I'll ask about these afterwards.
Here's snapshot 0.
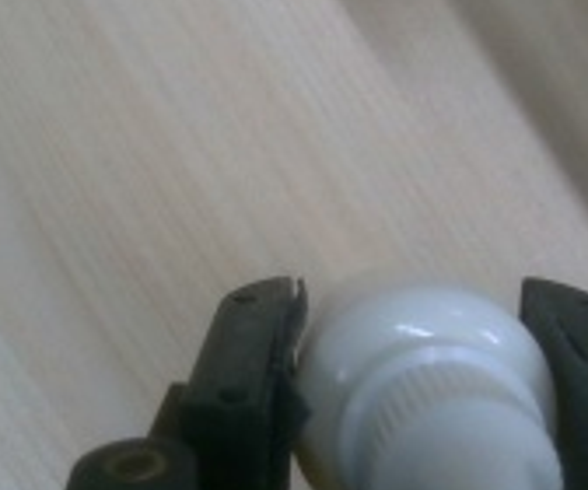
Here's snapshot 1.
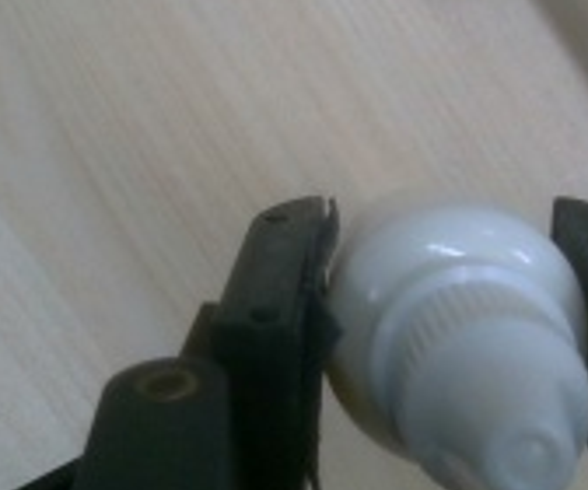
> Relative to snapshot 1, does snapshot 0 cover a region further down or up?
up
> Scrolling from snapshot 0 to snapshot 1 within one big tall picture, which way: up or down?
down
